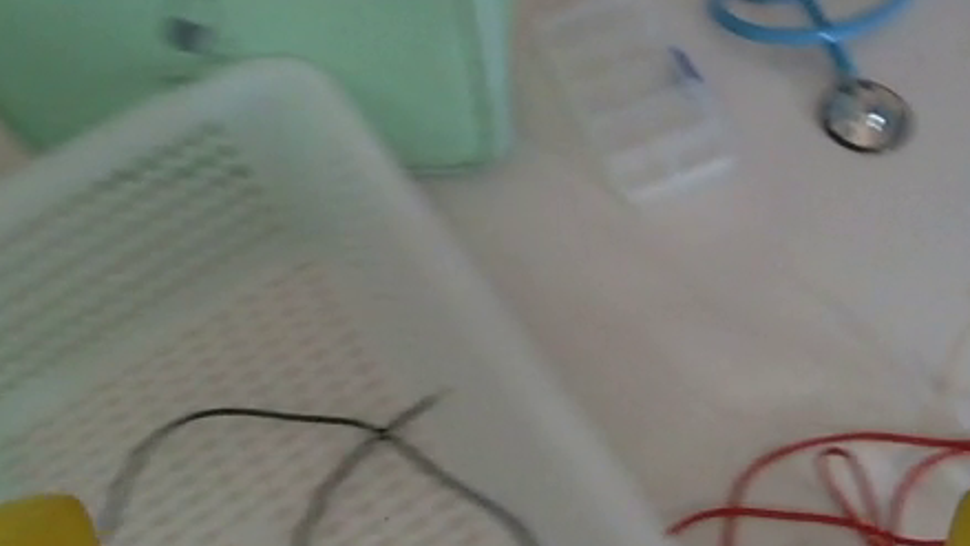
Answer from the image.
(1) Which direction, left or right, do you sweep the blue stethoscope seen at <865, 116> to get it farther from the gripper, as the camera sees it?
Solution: right
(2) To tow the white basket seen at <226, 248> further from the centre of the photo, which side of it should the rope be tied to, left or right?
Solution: left
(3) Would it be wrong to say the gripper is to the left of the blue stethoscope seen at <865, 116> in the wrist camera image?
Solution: no
